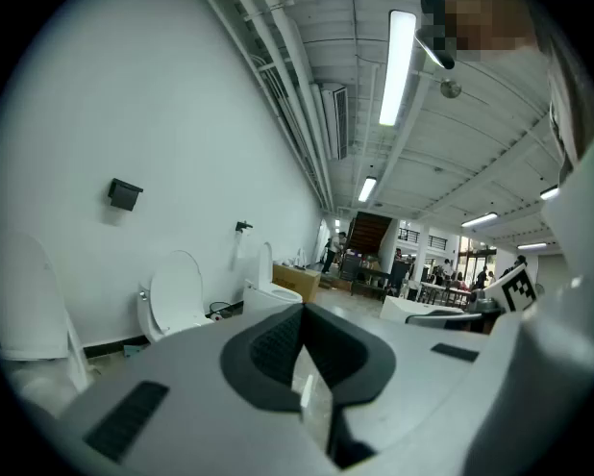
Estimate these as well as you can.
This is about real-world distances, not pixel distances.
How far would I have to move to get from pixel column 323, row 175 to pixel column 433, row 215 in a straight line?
3.27 m

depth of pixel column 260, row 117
1.30 m

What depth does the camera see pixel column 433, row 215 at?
3.08 m

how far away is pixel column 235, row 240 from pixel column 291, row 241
1.63 m

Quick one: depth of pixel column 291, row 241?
3.03 m

